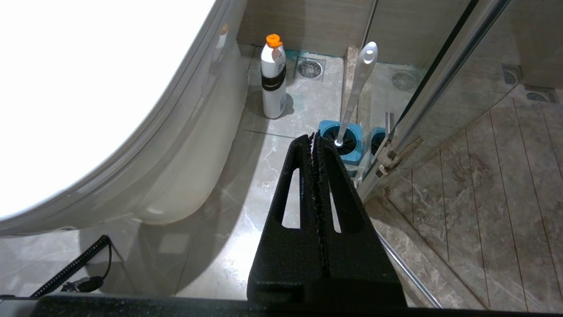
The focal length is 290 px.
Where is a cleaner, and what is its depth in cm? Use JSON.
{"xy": [272, 56], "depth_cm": 64.0}
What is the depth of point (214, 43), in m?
0.450
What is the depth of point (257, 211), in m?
0.705
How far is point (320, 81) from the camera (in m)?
0.918
